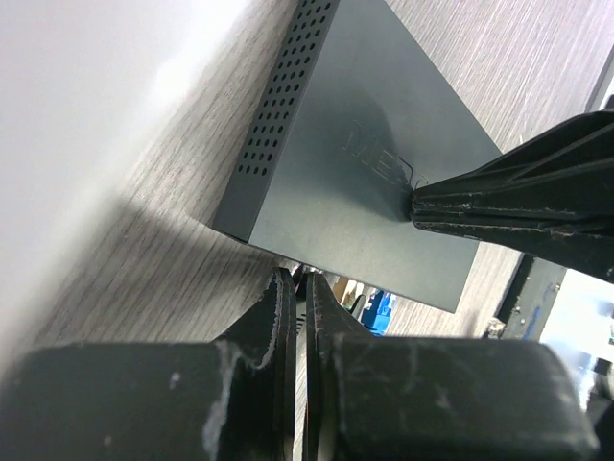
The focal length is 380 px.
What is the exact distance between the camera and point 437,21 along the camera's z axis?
19.8 cm

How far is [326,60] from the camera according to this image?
0.123m

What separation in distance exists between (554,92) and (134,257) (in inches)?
14.29

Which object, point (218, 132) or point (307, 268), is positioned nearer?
point (218, 132)

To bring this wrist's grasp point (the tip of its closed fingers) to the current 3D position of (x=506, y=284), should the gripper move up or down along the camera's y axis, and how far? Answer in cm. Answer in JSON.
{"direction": "down", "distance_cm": 3.0}

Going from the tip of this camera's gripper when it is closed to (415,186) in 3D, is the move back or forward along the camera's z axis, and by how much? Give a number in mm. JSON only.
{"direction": "forward", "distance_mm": 19}

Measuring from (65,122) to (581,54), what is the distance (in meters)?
0.429

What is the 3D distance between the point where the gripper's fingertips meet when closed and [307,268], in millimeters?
5

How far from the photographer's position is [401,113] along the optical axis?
0.152 meters

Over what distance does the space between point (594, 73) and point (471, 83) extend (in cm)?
25.5

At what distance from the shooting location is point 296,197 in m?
0.126

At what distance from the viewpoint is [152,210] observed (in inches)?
4.77

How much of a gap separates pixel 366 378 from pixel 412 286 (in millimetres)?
157

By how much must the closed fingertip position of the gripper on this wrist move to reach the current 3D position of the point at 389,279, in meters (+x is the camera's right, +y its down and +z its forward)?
(0.040, 0.003, 0.020)

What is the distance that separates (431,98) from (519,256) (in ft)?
0.813

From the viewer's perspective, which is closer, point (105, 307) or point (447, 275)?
point (105, 307)

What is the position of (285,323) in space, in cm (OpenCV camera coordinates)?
(-0.6, 2.2, 9.3)

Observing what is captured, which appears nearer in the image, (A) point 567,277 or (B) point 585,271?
(B) point 585,271

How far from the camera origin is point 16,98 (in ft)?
0.306

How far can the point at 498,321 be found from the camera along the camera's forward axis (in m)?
0.349

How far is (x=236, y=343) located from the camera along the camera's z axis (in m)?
0.078

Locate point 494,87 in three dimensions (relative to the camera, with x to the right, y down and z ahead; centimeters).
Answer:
(12.6, -9.8, 25.3)

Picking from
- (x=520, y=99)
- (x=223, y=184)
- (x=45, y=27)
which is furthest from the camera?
(x=520, y=99)

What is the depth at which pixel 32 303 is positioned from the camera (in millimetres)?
104

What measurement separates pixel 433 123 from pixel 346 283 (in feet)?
0.266

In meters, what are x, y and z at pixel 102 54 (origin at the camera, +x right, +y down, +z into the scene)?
(-0.057, -0.049, 0.103)

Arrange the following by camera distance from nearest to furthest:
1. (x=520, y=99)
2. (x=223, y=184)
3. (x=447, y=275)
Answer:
(x=223, y=184) < (x=447, y=275) < (x=520, y=99)
